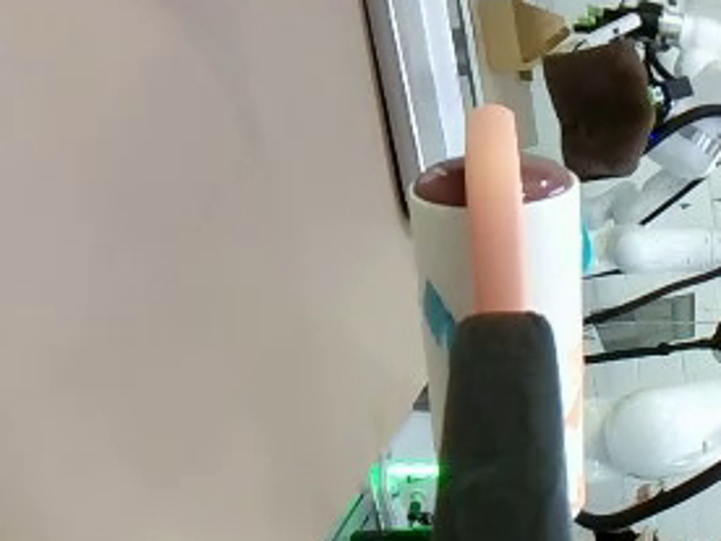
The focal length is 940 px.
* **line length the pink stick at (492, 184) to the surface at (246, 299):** 356 mm
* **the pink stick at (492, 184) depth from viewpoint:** 195 mm
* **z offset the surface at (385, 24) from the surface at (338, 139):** 145 mm
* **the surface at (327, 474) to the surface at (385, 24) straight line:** 465 mm
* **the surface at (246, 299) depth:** 537 mm
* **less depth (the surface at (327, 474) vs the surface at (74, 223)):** The surface at (74, 223)
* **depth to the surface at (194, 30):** 516 mm
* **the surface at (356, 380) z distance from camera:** 708 mm
